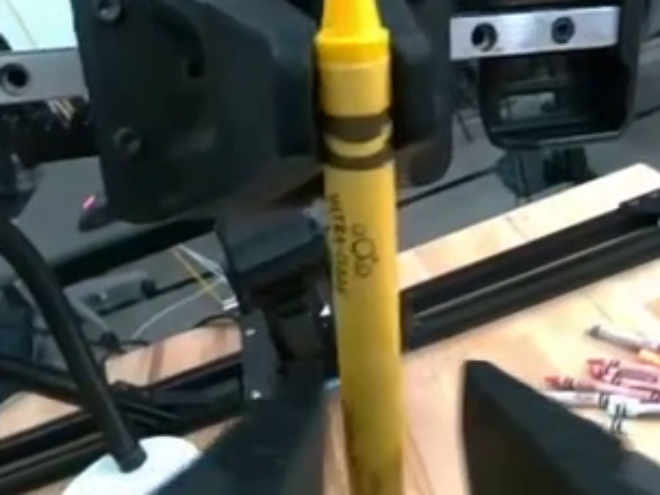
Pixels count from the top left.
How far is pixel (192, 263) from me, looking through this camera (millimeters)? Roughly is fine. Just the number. 2884
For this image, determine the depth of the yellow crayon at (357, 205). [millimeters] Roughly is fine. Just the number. 90
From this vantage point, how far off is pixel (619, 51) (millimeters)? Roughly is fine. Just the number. 171
